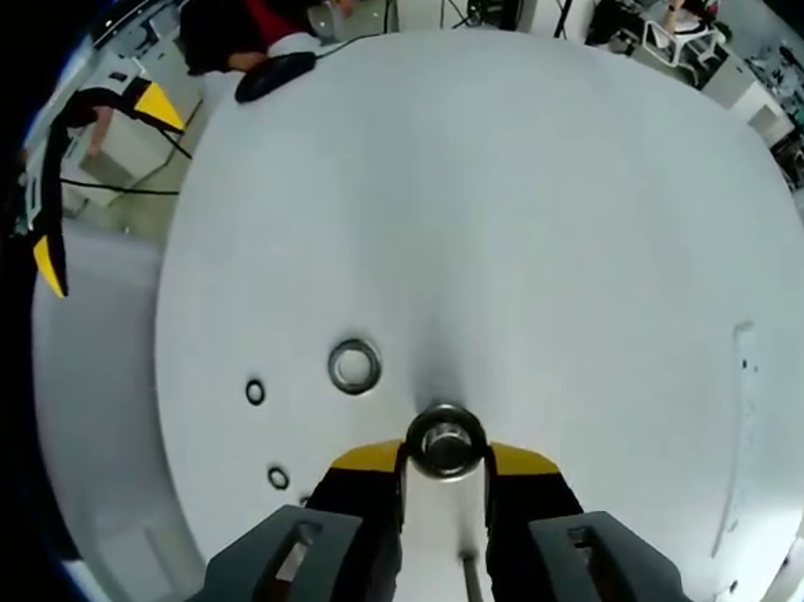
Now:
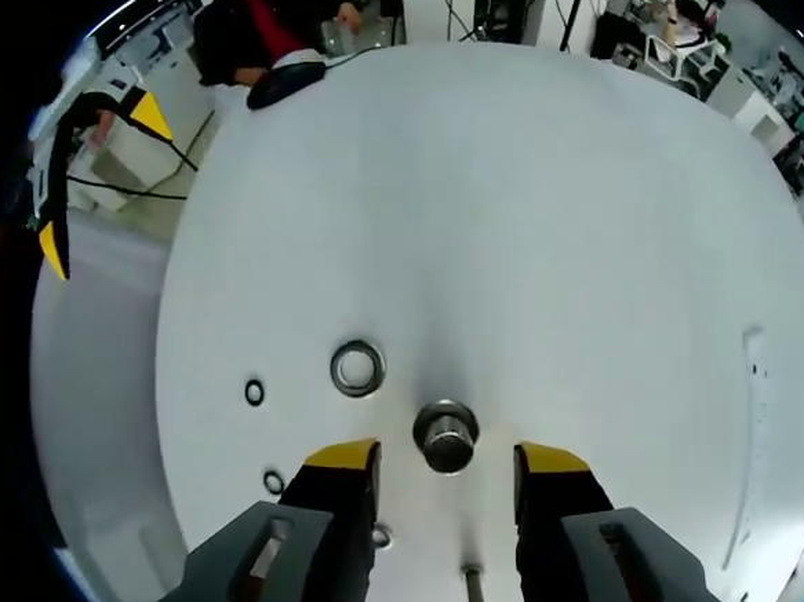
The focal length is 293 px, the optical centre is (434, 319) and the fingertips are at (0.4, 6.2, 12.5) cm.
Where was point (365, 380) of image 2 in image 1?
[362, 378]
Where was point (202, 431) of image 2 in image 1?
[205, 431]
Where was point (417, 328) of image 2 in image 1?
[411, 326]
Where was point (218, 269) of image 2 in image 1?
[214, 268]
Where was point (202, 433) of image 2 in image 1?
[205, 432]
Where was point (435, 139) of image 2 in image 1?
[426, 133]
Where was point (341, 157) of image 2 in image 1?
[332, 153]
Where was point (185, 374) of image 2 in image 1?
[186, 374]
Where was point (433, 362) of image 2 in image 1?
[428, 360]
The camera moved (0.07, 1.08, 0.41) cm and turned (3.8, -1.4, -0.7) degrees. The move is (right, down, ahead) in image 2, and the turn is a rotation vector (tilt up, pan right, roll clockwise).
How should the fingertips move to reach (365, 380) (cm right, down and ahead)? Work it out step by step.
Same point in image 1: (362, 378)
Lens distortion: small
With the camera's turn undone = (362, 378) rotated by (-3.8, 1.4, 0.7) degrees = (368, 397)
Disparity in y = 397 - 380 = 17 px
Pixels from centre = 397 - 319 = 78 px
Depth = (focal length · move down - pixels from centre · move ahead) / disparity = (293 · 1.08 - 78 · 0.41) / 17 = (316.44 - 31.98) / 17 = 284.46 / 17 = 16.7 cm
Right of the camera ≈ -4.1 cm
Down from the camera ≈ 3.6 cm
Offset = (right, down, depth) - fingertips = (-4.1, 3.6, 16.7) - (0.4, 6.2, 12.5) = (-4.5, -2.6, 4.2) cm
Between the fingers? no
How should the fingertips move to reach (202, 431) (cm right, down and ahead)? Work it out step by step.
Same point in image 1: (205, 431)
Lens distortion: too large to triangulate
Estimated depth ≈ 16.5 cm
Right of the camera ≈ -18.4 cm
Down from the camera ≈ 8.9 cm
Offset = (right, down, depth) - fingertips = (-18.4, 8.9, 16.5) - (0.4, 6.2, 12.5) = (-18.8, 2.7, 4.0) cm
Between the fingers? no
